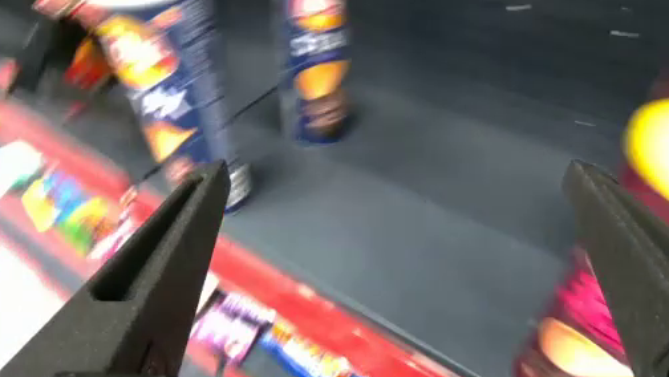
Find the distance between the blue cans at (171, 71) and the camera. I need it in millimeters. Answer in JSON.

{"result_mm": 281}

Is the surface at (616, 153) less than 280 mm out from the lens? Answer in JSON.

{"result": false}

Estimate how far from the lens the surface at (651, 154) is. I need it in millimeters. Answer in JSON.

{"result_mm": 158}

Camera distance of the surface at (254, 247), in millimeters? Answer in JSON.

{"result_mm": 379}

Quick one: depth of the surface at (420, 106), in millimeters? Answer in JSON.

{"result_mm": 520}

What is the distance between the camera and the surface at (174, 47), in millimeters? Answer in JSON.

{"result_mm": 270}

